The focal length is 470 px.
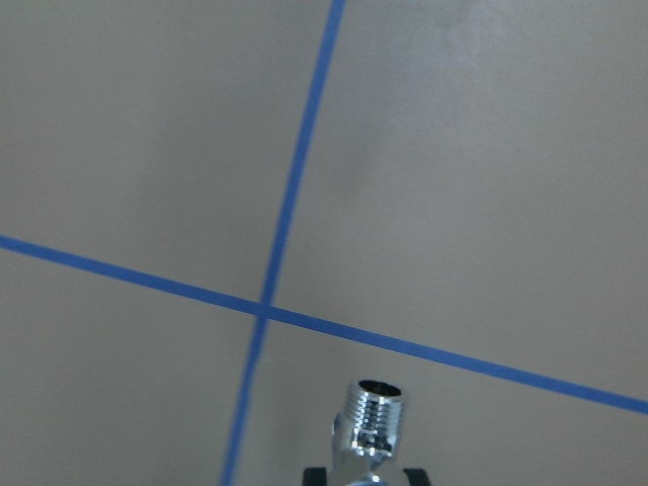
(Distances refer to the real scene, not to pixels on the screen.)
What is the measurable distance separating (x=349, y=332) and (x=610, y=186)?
220 mm

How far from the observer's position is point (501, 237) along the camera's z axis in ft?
1.139

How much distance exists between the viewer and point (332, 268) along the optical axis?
35.3 cm

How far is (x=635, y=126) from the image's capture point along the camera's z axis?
0.338 meters

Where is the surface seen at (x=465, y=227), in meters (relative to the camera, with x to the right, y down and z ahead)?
(0.105, -0.010, 0.348)

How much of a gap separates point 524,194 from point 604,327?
117 mm

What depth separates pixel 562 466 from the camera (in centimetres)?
35.6

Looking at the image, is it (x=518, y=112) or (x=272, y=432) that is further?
(x=272, y=432)

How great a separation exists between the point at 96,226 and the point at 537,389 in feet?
1.174

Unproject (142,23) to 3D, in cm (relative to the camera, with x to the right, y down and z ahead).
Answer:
(-13.5, -16.2, 34.6)

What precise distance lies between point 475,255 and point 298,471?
8.49 inches

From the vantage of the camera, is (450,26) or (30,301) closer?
(450,26)

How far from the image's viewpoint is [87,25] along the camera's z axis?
0.348m

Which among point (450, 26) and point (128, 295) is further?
point (128, 295)

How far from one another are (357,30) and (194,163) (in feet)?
0.509

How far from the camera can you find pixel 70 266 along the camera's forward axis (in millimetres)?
361

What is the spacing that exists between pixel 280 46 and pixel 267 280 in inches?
6.88

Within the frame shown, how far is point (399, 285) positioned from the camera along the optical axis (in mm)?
352

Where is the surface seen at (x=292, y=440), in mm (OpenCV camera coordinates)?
(-25, 155, 363)

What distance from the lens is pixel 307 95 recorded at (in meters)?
0.346

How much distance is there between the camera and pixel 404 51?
1.117ft
